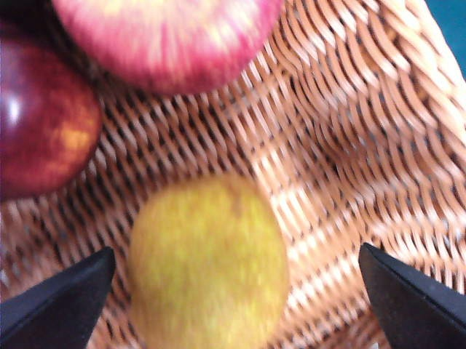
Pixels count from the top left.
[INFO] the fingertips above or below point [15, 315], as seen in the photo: above
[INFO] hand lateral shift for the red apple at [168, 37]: left 0.02 m
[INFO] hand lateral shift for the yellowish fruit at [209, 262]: left 0.01 m
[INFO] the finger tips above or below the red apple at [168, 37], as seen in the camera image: below
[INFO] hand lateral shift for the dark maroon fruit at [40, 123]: left 0.06 m
